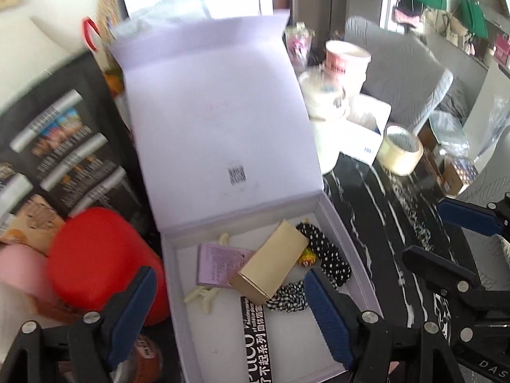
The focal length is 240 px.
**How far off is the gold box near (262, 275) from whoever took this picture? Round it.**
24 centimeters

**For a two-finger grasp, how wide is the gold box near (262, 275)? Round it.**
4 centimeters

